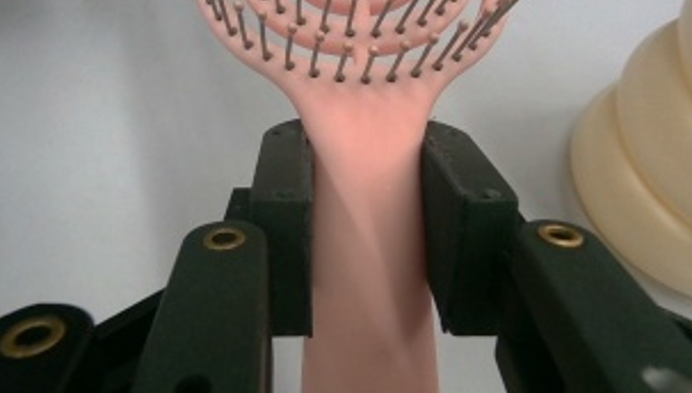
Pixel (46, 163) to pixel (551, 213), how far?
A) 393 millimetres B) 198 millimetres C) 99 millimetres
B
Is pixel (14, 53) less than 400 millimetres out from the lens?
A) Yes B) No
A
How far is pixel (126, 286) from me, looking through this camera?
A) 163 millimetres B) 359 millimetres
A
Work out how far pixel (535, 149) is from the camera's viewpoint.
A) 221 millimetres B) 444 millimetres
A
